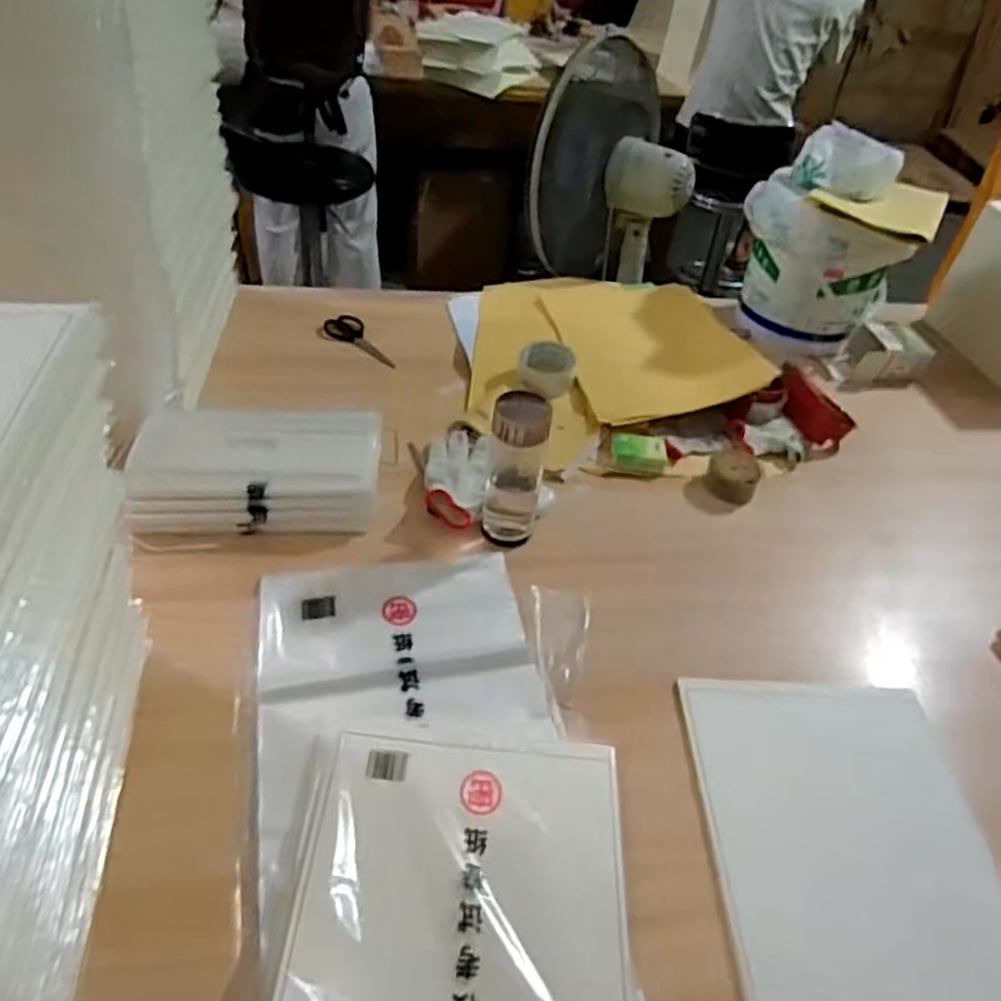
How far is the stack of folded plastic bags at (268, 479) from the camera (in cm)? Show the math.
Opposite edges: (123, 471), (378, 471)
Physical size ≈ 31.1 cm
Size in pixels = 378 − 123 = 255 px
Focal length ≈ 720 px
Distance from the camera = focal length × physical size ÷ size in pixels = 720 × 31.1 ÷ 255 = 87.8 cm
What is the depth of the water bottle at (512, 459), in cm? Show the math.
Opposite edges: (525, 391), (503, 547)
Physical size ≈ 18.7 cm
Size in pixels = √((525 − 503)² + (547 − 391)²) = 158 px
Distance from the camera = focal length × physical size ÷ size in pixels = 720 × 18.7 ÷ 158 = 85.2 cm
